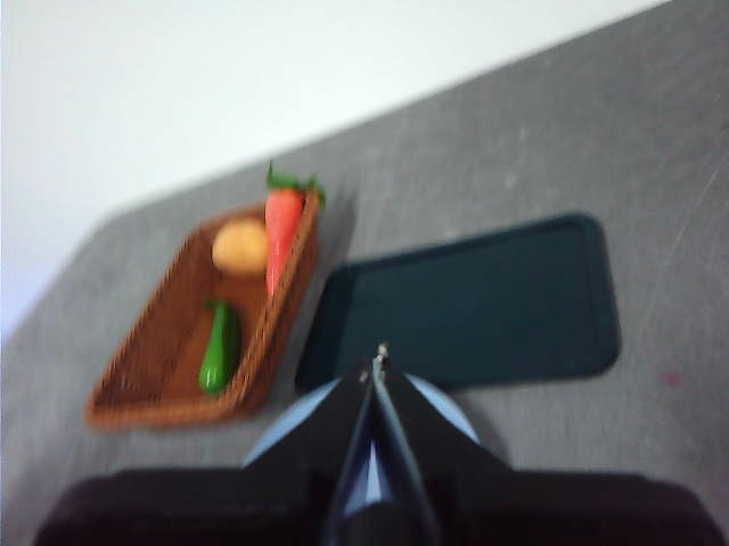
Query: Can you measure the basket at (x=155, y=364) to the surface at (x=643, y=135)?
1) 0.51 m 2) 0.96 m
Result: 1
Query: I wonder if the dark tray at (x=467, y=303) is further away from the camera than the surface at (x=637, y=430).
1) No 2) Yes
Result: 2
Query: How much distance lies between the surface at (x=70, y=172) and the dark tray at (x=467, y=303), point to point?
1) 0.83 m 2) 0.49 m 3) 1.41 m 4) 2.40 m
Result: 1
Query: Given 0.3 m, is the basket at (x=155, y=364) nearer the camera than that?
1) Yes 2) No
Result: 2
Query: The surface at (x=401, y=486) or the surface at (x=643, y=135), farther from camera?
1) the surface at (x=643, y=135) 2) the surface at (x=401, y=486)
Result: 1
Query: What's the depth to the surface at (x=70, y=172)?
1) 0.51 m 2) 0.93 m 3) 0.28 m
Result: 2
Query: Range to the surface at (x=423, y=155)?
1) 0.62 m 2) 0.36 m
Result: 1
